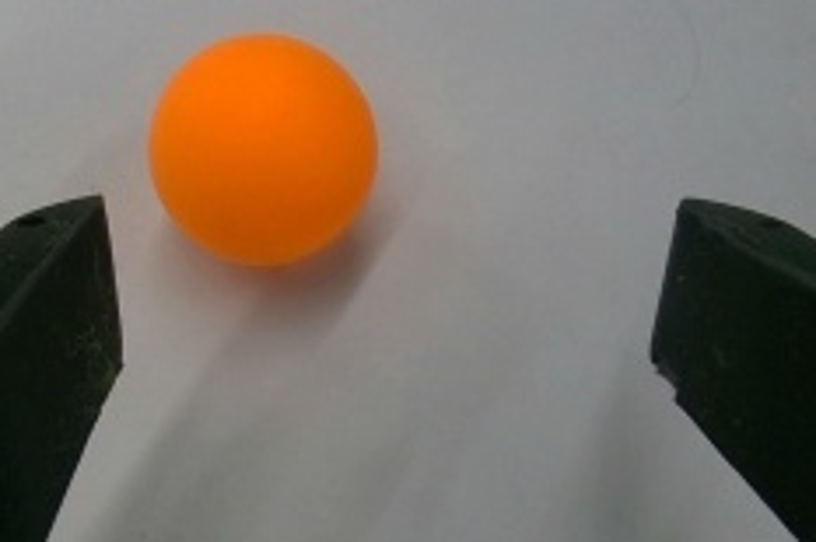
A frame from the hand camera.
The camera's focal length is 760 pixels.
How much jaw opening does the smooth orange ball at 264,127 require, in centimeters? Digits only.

3.7

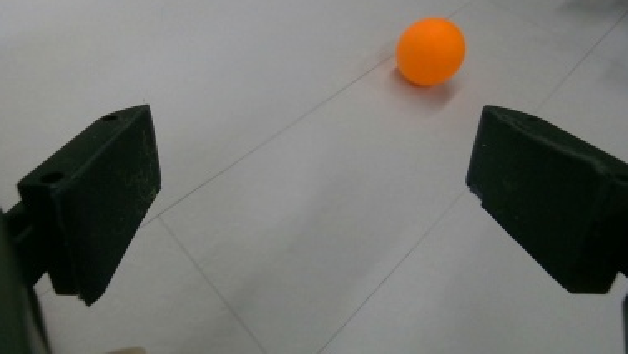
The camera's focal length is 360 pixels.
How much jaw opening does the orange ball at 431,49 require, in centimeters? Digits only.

3.8

